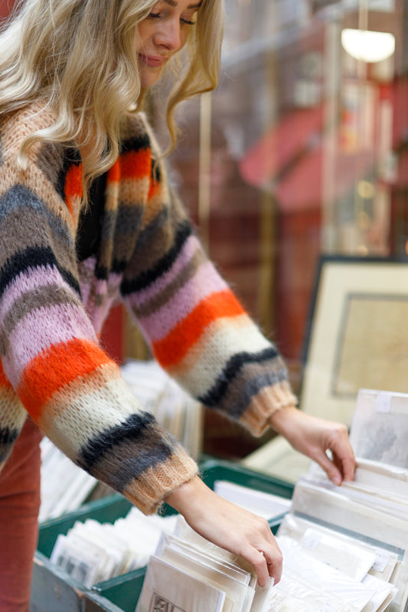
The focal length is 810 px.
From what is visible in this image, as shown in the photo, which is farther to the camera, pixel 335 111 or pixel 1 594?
pixel 335 111

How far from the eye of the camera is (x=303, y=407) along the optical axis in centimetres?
257

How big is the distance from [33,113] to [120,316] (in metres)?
1.42

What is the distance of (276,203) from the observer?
15.5ft

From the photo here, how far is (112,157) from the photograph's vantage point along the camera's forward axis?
1.25m

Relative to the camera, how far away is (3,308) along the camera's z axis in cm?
112

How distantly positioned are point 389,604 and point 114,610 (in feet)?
1.45

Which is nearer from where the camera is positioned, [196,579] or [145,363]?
[196,579]

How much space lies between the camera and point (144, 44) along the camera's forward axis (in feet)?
4.09

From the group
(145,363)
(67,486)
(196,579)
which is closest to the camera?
(196,579)

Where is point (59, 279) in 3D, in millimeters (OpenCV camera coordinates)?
(-200, -37, 1121)

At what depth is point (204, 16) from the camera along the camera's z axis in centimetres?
137

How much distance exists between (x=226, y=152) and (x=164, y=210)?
3.05 meters

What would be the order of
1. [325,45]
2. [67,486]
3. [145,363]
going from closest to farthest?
[67,486]
[145,363]
[325,45]

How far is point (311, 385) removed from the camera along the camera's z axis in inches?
104

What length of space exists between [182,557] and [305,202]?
3697mm

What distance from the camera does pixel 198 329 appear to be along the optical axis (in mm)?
1520

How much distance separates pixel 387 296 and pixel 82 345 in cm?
166

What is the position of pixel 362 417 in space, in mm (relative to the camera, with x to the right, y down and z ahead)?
(297, 208, 1500)

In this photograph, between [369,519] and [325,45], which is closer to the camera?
[369,519]

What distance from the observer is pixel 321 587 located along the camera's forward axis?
4.01ft

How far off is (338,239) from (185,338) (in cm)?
323

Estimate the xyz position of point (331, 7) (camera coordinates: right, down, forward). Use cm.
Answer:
(64, -148, 402)
